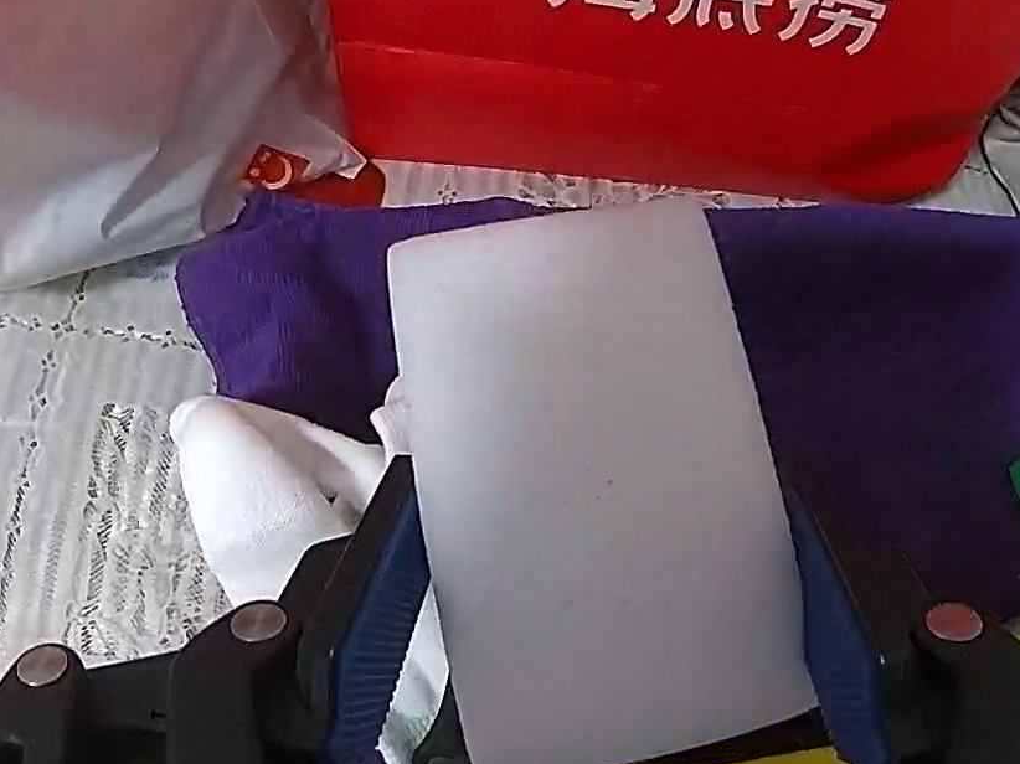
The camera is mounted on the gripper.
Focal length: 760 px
Operator: Give your best guess for how wide the white foam block is.
Robot: Around 2.0 inches
Operator: How much distance lies between the white foam block at (602,514) and the purple cloth tray at (920,346), point to point?
Robot: Around 7.5 inches
Operator: What depth would a depth sensor at the camera report for the purple cloth tray?
Robot: Around 9.9 inches
